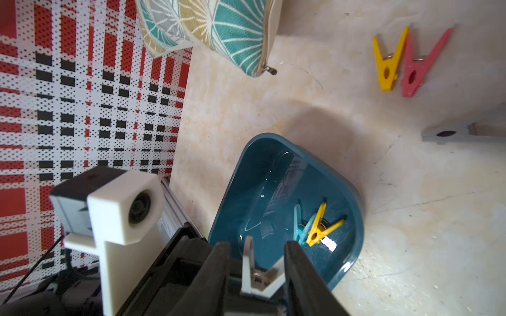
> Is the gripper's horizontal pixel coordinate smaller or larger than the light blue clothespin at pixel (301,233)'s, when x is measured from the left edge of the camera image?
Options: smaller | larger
smaller
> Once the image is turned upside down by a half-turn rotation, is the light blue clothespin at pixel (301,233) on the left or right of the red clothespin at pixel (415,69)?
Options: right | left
right
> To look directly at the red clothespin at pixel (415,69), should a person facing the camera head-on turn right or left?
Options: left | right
left
